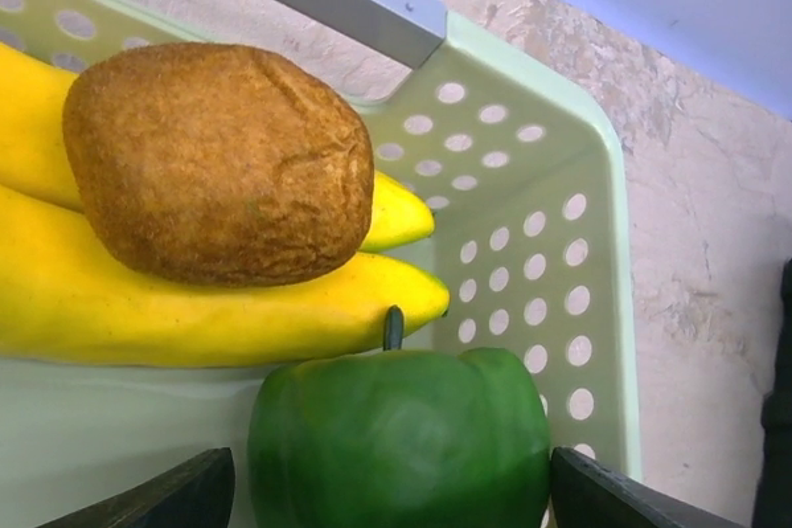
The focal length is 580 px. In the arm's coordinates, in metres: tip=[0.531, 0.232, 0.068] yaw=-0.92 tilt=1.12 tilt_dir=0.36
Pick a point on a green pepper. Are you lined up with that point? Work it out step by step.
Green pepper: pixel (398, 434)
Where the gripper would land, going straight down: (389, 461)
Error right in the image ~ -0.014 m
Error up in the image ~ 0.003 m
Image right, in the arm's axes = (cos(yaw), sin(yaw)) = (cos(-0.92), sin(-0.92)) = (0.606, -0.796)
Image up, in the arm's axes = (-sin(yaw), cos(yaw)) = (0.796, 0.606)
Move = error right * image right + error up * image up = -0.014 * (0.606, -0.796) + 0.003 * (0.796, 0.606) = (-0.006, 0.013) m
New position = tip + move = (0.531, 0.232) + (-0.006, 0.013) = (0.525, 0.245) m
Length of the move = sqrt((-0.006)**2 + 0.013**2) = 0.014 m
Lined up (within 0.02 m)? 0.014 < 0.02, so yes
